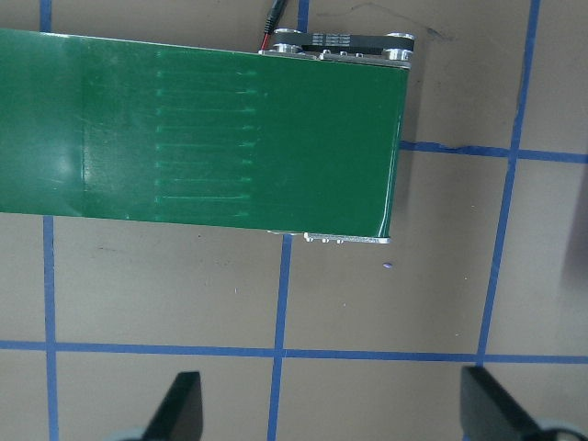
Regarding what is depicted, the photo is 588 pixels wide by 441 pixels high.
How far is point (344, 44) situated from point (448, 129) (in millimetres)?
155

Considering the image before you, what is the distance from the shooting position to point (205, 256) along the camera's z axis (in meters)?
0.447

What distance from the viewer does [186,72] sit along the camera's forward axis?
34.9 centimetres

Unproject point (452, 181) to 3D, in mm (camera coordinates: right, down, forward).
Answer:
(166, -41, 455)

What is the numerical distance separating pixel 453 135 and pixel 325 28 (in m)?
0.171

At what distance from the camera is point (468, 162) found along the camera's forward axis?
1.483 feet

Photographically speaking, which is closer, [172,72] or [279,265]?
[172,72]

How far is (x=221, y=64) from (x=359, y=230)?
18.4cm

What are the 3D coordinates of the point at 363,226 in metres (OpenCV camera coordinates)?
(0.059, 0.006, 0.381)

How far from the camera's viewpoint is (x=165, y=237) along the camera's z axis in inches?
17.33

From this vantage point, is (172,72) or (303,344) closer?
(172,72)

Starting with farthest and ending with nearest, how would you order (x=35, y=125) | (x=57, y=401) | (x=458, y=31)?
(x=57, y=401), (x=458, y=31), (x=35, y=125)

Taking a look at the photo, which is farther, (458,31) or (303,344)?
(303,344)

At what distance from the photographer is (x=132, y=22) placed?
0.399 meters

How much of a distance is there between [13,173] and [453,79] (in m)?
0.418

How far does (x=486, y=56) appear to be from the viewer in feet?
1.420

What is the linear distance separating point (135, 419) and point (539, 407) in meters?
0.480

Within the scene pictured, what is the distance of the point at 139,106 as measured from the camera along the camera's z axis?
0.352m

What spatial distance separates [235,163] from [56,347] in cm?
29.0

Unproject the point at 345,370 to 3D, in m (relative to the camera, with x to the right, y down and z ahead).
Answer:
(0.055, 0.173, 0.486)

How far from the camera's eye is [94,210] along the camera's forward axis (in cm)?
36.2

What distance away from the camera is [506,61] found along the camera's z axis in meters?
0.435

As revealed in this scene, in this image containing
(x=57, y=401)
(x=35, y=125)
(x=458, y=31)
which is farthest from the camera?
(x=57, y=401)
